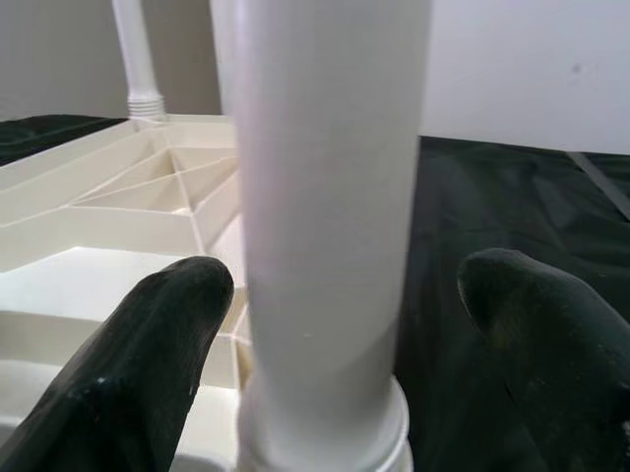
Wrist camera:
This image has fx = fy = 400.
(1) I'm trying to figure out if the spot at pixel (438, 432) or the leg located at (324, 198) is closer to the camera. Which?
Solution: That's the leg located at (324, 198).
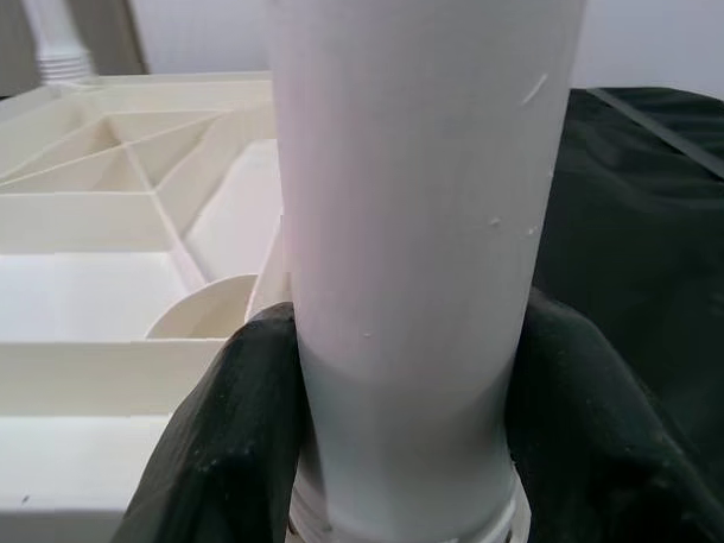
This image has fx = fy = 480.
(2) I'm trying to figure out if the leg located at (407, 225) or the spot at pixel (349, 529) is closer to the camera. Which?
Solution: That's the leg located at (407, 225).
